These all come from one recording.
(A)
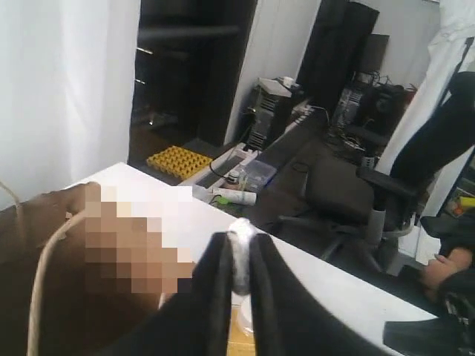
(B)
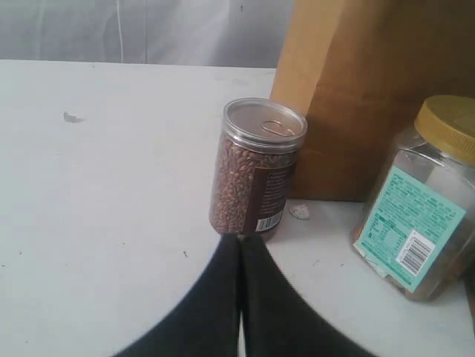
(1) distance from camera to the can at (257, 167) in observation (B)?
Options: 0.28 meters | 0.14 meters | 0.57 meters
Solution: 0.28 meters
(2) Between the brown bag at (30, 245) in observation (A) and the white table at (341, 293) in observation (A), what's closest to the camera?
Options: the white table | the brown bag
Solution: the brown bag
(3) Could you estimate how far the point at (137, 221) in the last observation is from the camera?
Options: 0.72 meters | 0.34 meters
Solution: 0.34 meters
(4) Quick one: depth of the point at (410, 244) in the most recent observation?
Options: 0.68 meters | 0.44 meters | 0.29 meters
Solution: 0.29 meters
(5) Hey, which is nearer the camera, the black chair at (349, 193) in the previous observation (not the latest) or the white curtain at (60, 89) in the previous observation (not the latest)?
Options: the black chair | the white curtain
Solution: the white curtain
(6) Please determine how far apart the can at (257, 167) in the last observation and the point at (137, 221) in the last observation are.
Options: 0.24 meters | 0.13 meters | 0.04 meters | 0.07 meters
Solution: 0.13 meters
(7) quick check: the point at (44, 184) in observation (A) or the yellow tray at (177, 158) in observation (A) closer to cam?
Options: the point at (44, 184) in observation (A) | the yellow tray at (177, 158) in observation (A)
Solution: the point at (44, 184) in observation (A)
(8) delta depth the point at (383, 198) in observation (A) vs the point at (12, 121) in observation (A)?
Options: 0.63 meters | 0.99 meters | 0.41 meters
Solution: 0.99 meters
